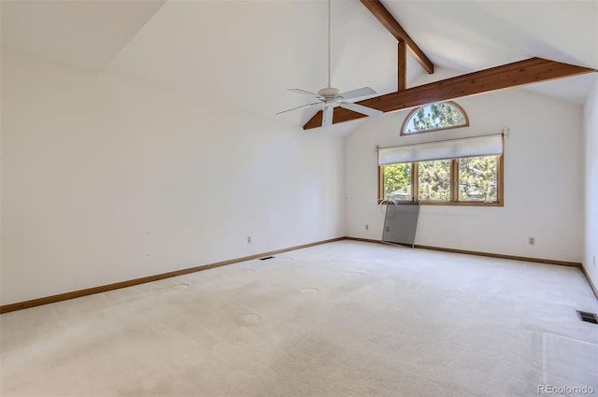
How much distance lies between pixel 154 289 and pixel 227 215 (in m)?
1.62

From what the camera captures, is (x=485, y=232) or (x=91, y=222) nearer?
(x=91, y=222)

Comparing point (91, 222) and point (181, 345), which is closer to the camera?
point (181, 345)

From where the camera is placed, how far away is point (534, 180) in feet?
16.2

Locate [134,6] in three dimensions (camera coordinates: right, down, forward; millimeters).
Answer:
(-1296, -1513, 2336)

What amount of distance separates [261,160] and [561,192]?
4.95 metres

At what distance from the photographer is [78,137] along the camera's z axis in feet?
11.1

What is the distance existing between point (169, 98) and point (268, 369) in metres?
3.71

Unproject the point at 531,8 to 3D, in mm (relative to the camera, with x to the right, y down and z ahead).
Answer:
(1849, -1511, 2367)

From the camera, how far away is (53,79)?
3.21m

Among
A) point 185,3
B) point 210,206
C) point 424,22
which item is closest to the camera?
point 185,3

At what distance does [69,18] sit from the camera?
2506mm

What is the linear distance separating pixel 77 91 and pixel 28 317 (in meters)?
2.41

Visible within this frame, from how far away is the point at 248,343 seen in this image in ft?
7.69

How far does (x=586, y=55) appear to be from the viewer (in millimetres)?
2855

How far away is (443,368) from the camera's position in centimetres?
200

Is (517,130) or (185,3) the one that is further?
(517,130)

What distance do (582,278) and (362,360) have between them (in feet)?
12.7

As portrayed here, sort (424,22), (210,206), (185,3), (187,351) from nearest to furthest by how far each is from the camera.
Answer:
(187,351)
(185,3)
(424,22)
(210,206)

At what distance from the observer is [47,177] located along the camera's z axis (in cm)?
320

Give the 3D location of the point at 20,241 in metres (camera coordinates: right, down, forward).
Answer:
(-2.85, 0.44, 3.04)

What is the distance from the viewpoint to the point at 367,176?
7059 mm

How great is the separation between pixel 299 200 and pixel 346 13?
3427mm
